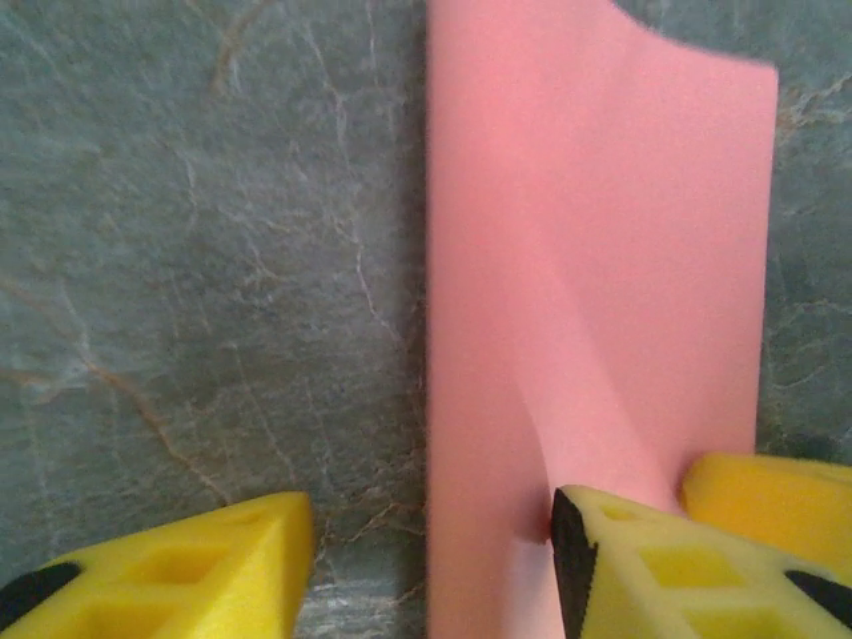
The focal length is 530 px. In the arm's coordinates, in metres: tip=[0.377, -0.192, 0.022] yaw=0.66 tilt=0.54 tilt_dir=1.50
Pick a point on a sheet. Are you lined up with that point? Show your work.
Sheet: pixel (599, 266)
Going straight down, the gripper lands at: (409, 496)
Gap right in the image ≈ 0.039 m
Gap up in the image ≈ 0.044 m
Image right, in the arm's axes = (cos(yaw), sin(yaw)) = (cos(0.66), sin(0.66)) = (0.790, 0.613)
Image up, in the arm's axes = (-sin(yaw), cos(yaw)) = (-0.613, 0.790)
Move = gap right × image right + gap up × image up = 0.039 × (0.790, 0.613) + 0.044 × (-0.613, 0.790) = (0.004, 0.059) m
New position = tip + move = (0.377, -0.192) + (0.004, 0.059) = (0.381, -0.133) m
Distance to move = √(0.004² + 0.059²) = 0.059 m
Lined up (within 0.02 m)? 0.059 ≥ 0.02, so no
